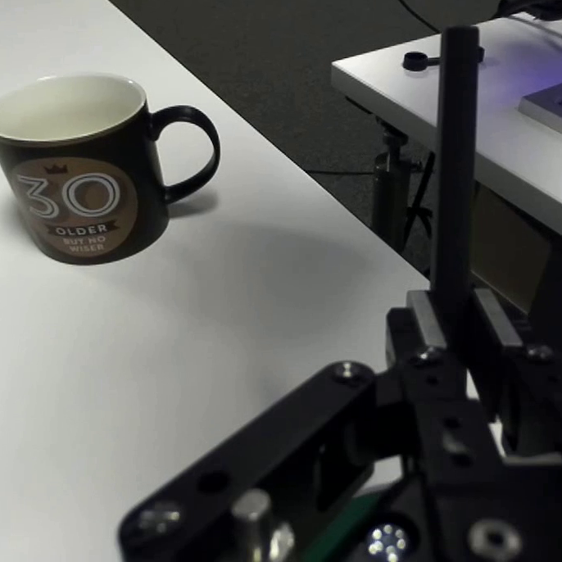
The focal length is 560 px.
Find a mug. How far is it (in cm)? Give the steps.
Pixel: (101, 212)
Endpoints: (16, 197), (205, 115)
Size in the image = √((205 − 16)² + (197 − 115)²) = 206 px
Actual size ≈ 11.9 cm
Depth = focal length × actual size / size in the image = 560 × 11.9 / 206 = 32.3 cm
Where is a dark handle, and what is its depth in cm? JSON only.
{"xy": [174, 114], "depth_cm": 34.2}
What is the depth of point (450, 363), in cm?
12.2
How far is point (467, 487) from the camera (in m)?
0.080
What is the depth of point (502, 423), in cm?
13.3
